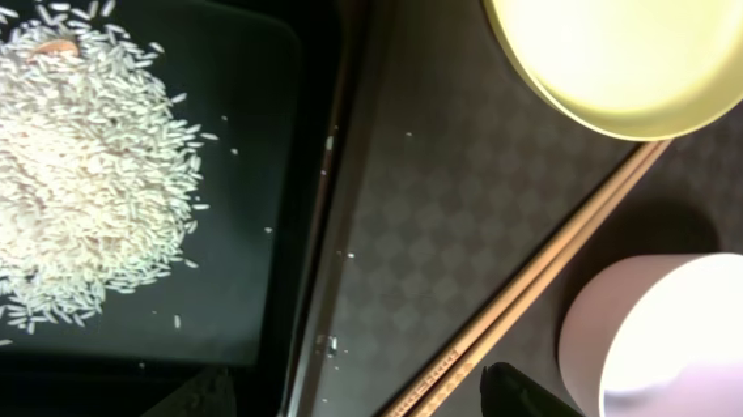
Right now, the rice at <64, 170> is 14.8 cm from the gripper tips.
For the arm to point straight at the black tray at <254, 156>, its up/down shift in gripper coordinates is 2.2 cm up.
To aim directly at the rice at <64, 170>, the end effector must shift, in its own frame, up.
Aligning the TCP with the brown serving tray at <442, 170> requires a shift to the right.
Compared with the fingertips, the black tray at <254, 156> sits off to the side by 4.4 cm to the left.
